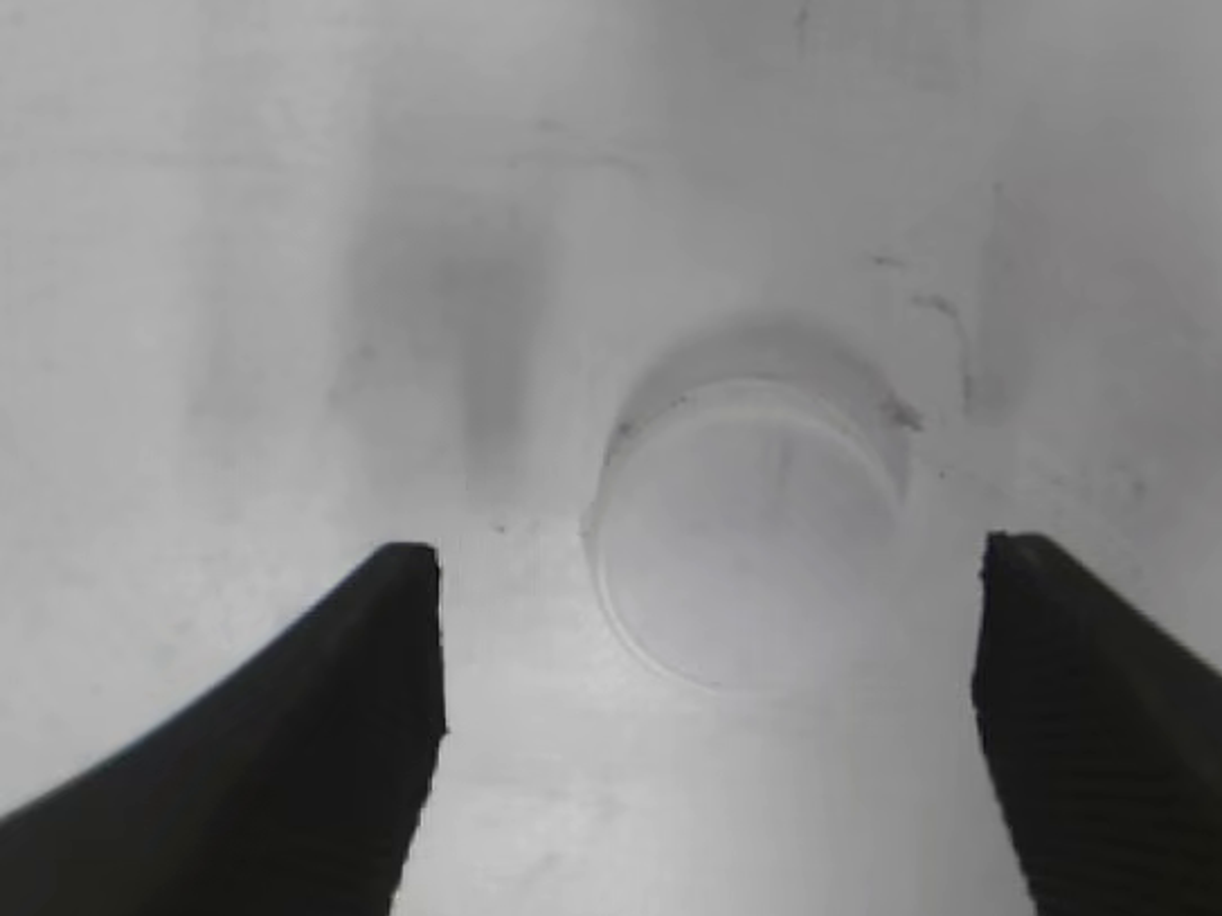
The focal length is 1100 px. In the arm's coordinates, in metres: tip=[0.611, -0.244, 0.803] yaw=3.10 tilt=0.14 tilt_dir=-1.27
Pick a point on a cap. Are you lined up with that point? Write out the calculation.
Cap: at (748, 534)
Where the gripper would land: (719, 542)
Offset right in the image ~ 0.004 m
Offset up in the image ~ 0.001 m
Image right, in the arm's axes = (cos(yaw), sin(yaw)) = (cos(3.10), sin(3.10)) = (-0.999, 0.042)
Image up, in the arm's axes = (-sin(yaw), cos(yaw)) = (-0.042, -0.999)
Move = offset right * image right + offset up * image up = 0.004 * (-0.999, 0.042) + 0.001 * (-0.042, -0.999) = (-0.004, -0.001) m
Goal = tip + move = (0.611, -0.244) + (-0.004, -0.001) = (0.607, -0.245) m
Length of the move = sqrt((-0.004)**2 + (-0.001)**2) = 0.004 m
Lined up (within 0.02 m)? 0.004 < 0.02, so yes
